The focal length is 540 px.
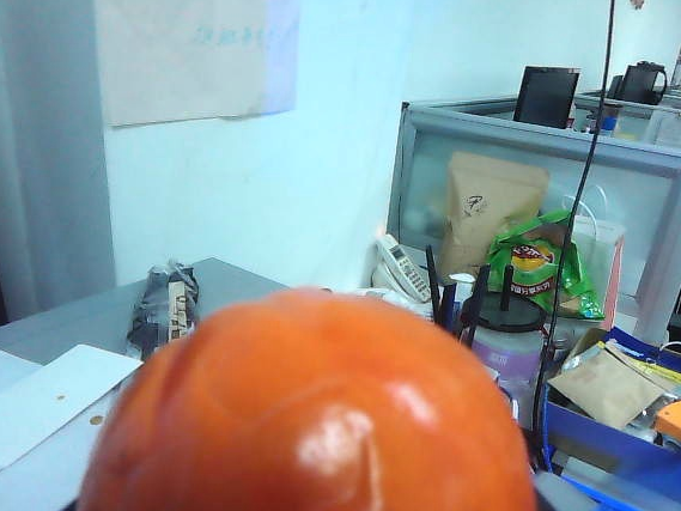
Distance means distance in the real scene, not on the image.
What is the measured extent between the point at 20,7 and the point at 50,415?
487mm

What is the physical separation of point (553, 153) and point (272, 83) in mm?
582

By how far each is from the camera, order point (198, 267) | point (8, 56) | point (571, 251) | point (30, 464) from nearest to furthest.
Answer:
point (30, 464), point (198, 267), point (8, 56), point (571, 251)

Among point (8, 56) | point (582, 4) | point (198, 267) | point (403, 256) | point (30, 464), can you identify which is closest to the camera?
point (30, 464)

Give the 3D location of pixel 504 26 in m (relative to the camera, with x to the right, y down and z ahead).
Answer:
(0.487, -0.679, 1.610)

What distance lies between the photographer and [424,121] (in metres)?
1.174

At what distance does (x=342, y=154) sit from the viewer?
35.72 inches

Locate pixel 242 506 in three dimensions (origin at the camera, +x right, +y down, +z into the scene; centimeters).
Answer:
(-1.1, 2.8, 6.1)

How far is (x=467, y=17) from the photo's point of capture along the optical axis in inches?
55.89

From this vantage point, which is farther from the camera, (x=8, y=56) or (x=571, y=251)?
(x=571, y=251)

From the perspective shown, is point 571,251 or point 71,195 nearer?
point 71,195

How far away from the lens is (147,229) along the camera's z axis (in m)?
0.643

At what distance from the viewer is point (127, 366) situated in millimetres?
357

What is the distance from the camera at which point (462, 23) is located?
1410mm

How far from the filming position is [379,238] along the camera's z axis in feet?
3.510

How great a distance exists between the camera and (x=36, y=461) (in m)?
0.286

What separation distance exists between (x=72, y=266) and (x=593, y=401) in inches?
26.82

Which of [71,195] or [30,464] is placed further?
[71,195]

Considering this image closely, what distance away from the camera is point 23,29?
60.6 cm

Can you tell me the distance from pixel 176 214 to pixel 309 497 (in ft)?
2.109

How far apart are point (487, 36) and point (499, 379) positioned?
110.2 centimetres

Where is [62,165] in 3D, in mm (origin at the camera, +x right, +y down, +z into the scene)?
(-310, -100, 629)

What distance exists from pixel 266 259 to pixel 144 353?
0.450 meters
